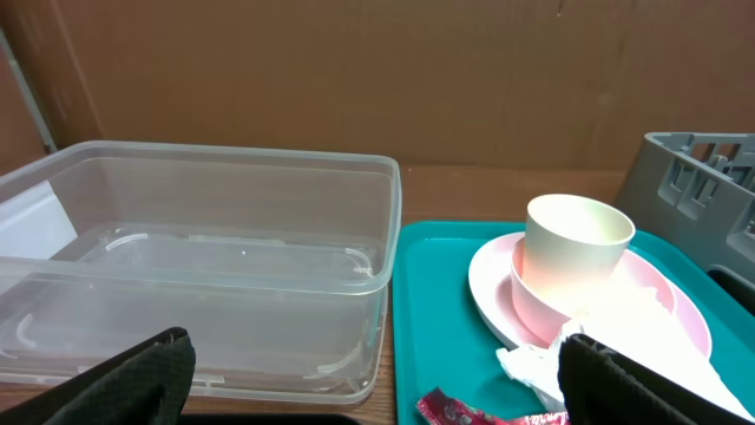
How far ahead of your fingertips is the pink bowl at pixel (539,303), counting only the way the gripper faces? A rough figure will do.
0.15 m
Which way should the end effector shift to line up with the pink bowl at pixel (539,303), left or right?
right
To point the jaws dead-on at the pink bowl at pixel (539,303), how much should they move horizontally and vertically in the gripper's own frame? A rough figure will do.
right 0.12 m, down 0.11 m
